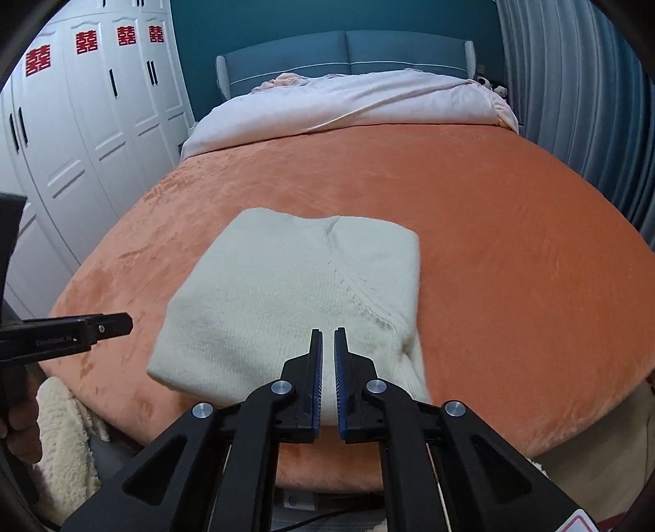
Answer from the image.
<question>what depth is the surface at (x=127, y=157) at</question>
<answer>1075 mm.</answer>
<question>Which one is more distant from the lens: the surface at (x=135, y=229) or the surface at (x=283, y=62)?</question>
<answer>The surface at (x=283, y=62).</answer>
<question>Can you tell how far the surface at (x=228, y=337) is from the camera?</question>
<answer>177 mm.</answer>
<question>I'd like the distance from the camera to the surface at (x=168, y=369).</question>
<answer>169 mm.</answer>
